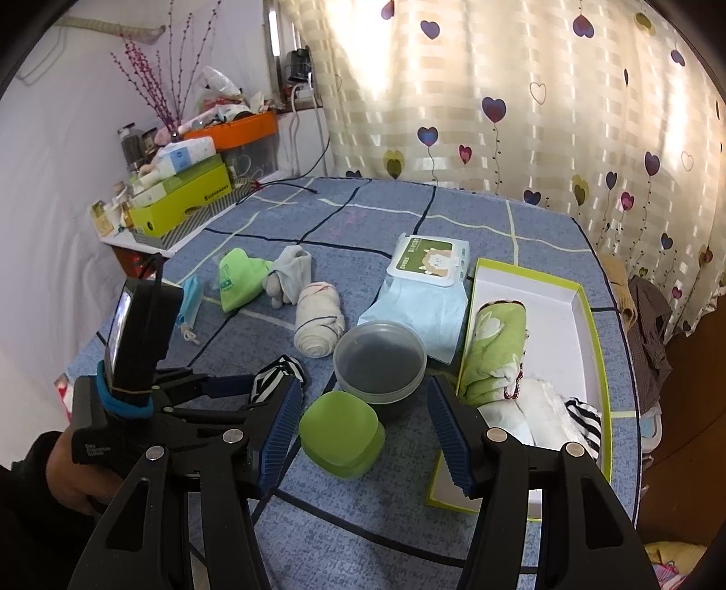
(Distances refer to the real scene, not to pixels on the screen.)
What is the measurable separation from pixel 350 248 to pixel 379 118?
1.290 feet

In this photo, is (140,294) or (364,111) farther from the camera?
(364,111)

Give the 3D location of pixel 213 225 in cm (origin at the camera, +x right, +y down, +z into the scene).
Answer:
(-32.4, -18.0, 53.0)

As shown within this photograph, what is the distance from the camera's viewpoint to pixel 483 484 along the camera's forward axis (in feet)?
0.199

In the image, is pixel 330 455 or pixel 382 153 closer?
pixel 330 455

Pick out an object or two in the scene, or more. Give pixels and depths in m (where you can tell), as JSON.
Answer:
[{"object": "white roll", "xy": [540, 409], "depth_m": 0.173}, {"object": "box", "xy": [586, 318], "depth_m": 0.255}, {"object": "green towel roll", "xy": [495, 350], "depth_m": 0.208}, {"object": "jar", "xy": [340, 431], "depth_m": 0.165}, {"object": "sock", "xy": [277, 377]}]

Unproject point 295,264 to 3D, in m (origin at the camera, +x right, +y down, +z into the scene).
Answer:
(-0.079, -0.052, 0.322)

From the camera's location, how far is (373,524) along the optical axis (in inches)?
6.35

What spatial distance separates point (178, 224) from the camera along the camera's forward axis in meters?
0.562

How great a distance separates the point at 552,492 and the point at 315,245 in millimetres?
423

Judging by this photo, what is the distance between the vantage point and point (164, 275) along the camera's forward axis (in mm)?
418

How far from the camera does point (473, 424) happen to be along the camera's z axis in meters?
0.082

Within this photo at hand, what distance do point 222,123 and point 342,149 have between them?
0.353 m

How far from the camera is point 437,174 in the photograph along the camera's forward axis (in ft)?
1.922

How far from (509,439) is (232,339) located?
0.303m

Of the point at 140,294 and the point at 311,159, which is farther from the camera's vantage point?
the point at 311,159

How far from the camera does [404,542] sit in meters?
0.148

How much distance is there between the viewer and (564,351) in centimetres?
25.3
